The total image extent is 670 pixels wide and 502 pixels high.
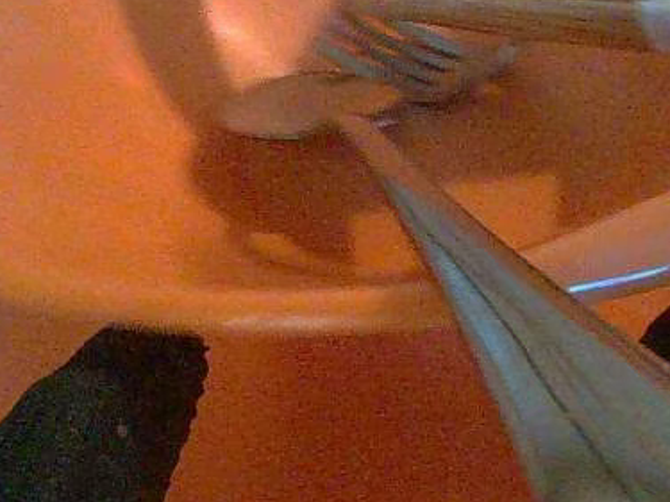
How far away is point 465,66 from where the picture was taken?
0.538 ft

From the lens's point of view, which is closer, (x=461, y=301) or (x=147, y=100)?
(x=461, y=301)

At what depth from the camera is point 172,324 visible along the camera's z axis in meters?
0.067

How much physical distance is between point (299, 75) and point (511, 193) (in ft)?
0.215

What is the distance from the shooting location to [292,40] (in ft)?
0.617

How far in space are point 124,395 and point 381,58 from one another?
11.9cm

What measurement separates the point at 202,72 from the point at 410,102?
51mm

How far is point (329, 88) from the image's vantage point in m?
0.176

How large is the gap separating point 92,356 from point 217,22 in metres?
0.127

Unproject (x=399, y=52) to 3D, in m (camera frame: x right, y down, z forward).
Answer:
(0.015, -0.046, 0.170)

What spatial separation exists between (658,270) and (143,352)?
56 millimetres

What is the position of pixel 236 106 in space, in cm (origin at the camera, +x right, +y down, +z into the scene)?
(-2.3, -3.4, 17.5)

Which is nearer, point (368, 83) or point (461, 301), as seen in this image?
point (461, 301)

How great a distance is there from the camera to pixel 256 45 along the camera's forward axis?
188 millimetres

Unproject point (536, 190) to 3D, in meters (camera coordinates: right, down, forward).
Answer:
(0.040, -0.012, 0.142)

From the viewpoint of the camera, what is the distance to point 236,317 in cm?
6.5

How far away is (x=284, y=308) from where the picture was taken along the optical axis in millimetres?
65

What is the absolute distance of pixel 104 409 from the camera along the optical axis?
7.1cm

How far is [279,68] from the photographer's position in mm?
188
